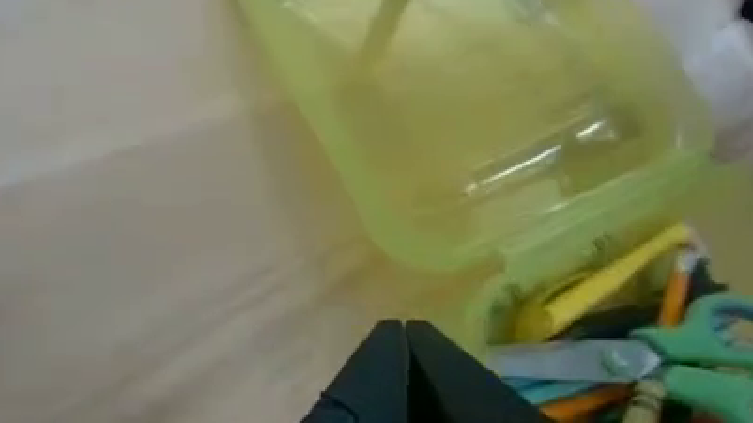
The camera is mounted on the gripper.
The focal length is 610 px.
Question: Figure out the three-component gripper-frame offset to the green-handled scissors. Use cm.
Answer: 10.8 cm right / 6.2 cm down / 10.8 cm forward.

Question: Move the jaws to point at the lid: how far each way in cm?
Answer: 5.0 cm right / 2.9 cm up.

Question: How far in front of the tool tip does the lid sit along the approach axis, ignoring sideways offset in cm?
Answer: Approx. 18.3 cm.

